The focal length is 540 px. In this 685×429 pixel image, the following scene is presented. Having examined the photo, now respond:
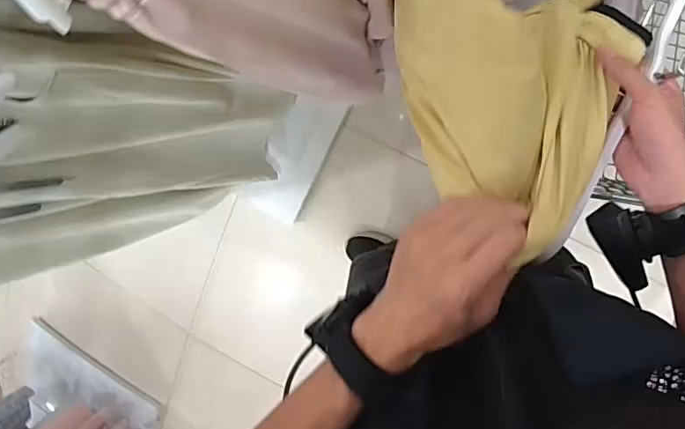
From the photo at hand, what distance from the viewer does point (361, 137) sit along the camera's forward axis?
136.4 centimetres

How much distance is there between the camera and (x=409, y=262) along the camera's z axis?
1.150 ft

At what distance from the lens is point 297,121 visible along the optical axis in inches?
53.99

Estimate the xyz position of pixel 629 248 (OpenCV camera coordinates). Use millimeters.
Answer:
(214, 28, 367)

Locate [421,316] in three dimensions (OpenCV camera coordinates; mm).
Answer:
(50, 67, 346)

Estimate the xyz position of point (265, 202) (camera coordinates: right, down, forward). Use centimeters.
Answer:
(-21.0, -2.9, 145.5)

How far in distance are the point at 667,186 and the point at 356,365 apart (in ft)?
0.857

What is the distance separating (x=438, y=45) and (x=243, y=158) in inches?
36.59

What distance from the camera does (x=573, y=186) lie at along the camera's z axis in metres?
0.344

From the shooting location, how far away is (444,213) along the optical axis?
0.345 metres

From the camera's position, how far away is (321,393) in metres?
0.376

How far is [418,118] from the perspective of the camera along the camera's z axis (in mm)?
424

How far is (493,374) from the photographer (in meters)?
0.325

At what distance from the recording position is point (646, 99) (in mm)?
334
